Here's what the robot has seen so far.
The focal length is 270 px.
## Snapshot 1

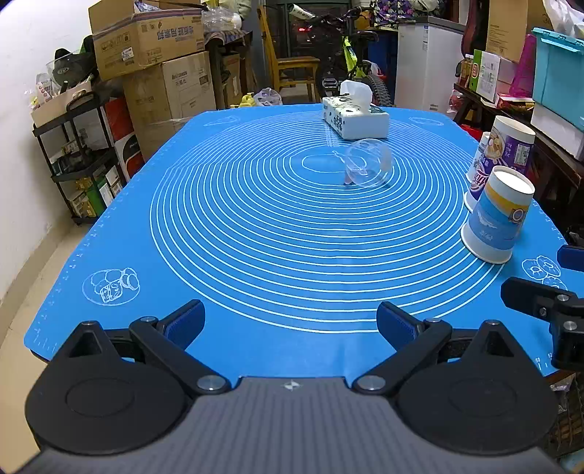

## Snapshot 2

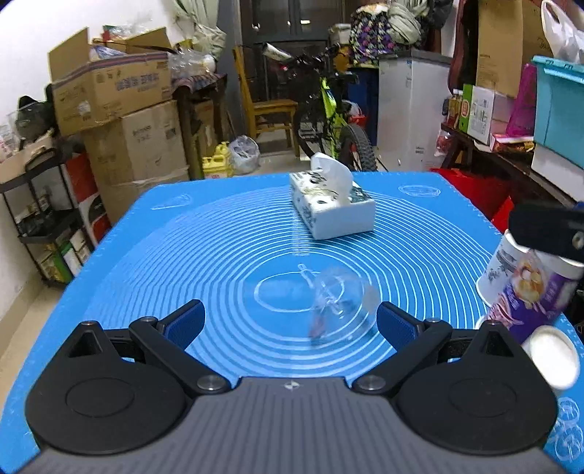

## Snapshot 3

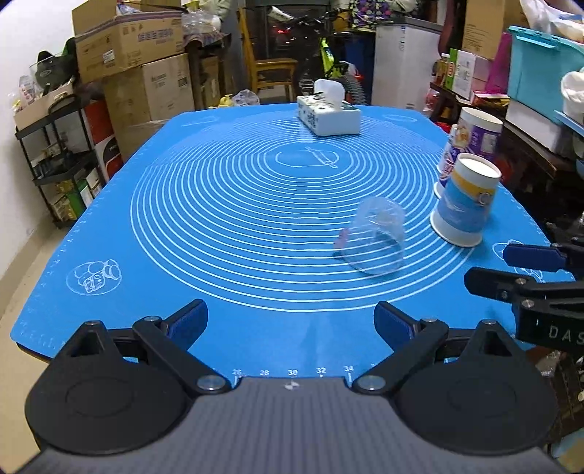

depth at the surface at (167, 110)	103 cm
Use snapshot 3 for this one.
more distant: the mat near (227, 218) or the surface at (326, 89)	the surface at (326, 89)
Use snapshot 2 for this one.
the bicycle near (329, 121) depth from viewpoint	111 cm
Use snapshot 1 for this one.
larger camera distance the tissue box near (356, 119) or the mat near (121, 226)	the tissue box
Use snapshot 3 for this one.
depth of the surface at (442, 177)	32 cm
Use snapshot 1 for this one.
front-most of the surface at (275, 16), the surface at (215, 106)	the surface at (215, 106)
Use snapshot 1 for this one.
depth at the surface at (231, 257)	27 cm
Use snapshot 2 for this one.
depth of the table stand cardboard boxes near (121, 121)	76 cm
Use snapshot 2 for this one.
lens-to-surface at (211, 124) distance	161 cm
